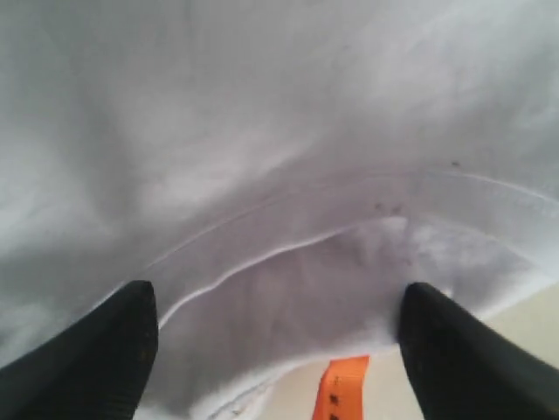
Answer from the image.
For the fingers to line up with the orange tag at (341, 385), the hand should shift 0.8 in to the right.
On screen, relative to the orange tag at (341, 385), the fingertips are higher.
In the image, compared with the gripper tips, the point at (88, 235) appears higher.
